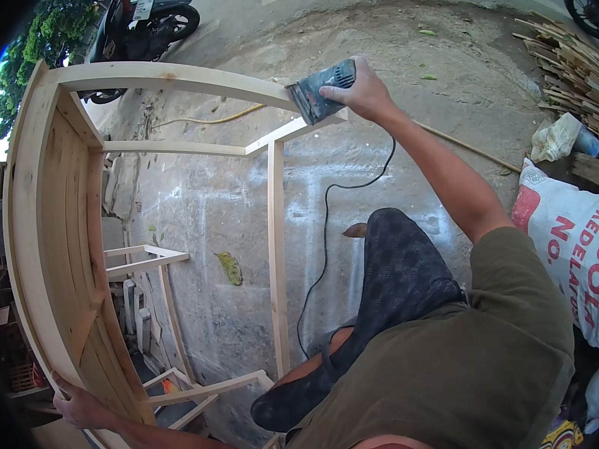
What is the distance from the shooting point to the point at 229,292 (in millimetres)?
1078

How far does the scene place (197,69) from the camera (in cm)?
30.6

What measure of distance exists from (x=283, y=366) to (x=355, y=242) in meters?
0.56

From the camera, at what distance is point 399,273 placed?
0.52 metres

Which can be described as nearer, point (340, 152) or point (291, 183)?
point (340, 152)

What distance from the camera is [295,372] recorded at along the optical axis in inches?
23.57

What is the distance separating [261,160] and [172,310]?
3.822ft

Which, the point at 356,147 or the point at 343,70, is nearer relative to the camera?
the point at 343,70

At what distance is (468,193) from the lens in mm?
283

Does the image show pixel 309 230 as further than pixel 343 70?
Yes

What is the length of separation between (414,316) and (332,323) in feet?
1.53

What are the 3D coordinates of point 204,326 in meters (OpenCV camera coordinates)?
(-0.586, 0.616, 1.215)

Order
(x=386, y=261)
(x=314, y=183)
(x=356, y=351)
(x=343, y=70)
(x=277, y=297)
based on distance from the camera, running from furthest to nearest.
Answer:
1. (x=314, y=183)
2. (x=277, y=297)
3. (x=386, y=261)
4. (x=356, y=351)
5. (x=343, y=70)

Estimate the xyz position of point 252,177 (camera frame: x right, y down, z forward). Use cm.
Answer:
(-20.7, -20.5, 97.8)

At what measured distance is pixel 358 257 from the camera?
2.636 feet

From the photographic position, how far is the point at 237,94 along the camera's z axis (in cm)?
38.4

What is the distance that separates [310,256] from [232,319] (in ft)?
1.93

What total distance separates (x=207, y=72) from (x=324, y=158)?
0.58 m

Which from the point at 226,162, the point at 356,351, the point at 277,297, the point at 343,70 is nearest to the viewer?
the point at 343,70

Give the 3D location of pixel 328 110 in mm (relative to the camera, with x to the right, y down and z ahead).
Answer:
(56, -229, 421)

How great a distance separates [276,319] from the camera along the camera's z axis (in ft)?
2.49

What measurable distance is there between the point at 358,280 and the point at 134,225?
167.7cm

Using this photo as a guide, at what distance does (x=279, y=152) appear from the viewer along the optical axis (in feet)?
2.38
